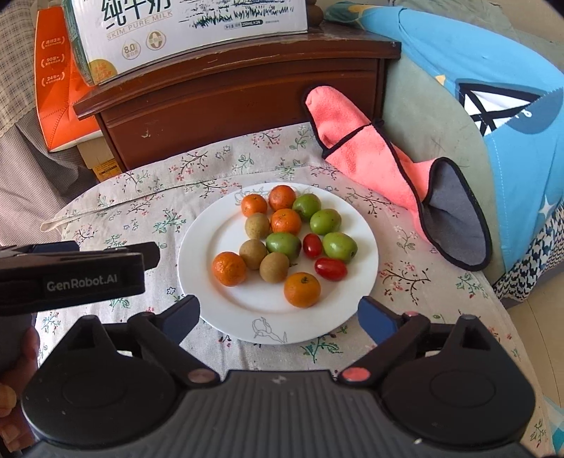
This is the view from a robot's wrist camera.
**Which is further off, the white plate or the tangerine seen at x=284, y=220? Reply in plain English.**
Farther: the tangerine

**How far should the jaws open to grab the orange seen at x=302, y=288? Reply in plain English.**
0.031 m

**So how far away from us is the orange seen at x=302, y=288 in this picture? Reply in plain English.**
I'd estimate 0.216 m.

**Next, the distance between the red cherry tomato seen at x=331, y=269 and the white plate seen at x=253, y=310. Reply in plain English.**
Looks like 0.080 m.

